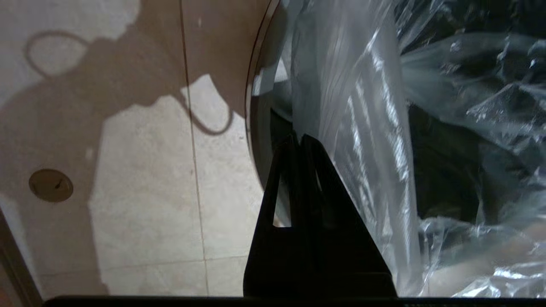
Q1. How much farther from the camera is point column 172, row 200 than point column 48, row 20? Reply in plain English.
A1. Point column 172, row 200 sits 129 millimeters further back.

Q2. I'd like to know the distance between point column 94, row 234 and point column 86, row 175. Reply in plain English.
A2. The distance is about 113 millimeters.

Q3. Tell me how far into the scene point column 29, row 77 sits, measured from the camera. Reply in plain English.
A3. Estimated at 383 millimeters.

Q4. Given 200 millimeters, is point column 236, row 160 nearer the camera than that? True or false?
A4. false

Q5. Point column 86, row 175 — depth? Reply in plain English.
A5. 448 millimeters, roughly.

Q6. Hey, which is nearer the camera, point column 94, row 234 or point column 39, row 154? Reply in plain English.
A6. Point column 39, row 154 is closest.

